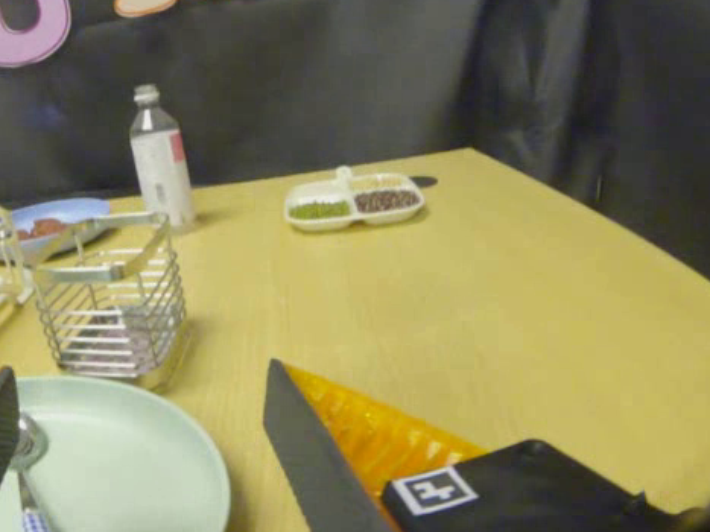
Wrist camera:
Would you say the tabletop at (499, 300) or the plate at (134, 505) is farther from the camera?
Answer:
The tabletop is more distant.
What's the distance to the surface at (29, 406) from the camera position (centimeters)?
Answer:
It's 23.5 cm away.
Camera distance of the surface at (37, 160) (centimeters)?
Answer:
The surface at (37, 160) sits about 80.5 cm away.
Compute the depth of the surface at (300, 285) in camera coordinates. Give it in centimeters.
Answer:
41.2 cm or so.
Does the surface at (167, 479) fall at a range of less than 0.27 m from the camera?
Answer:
Yep.
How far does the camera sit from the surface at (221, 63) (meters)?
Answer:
Estimated at 0.763 m.
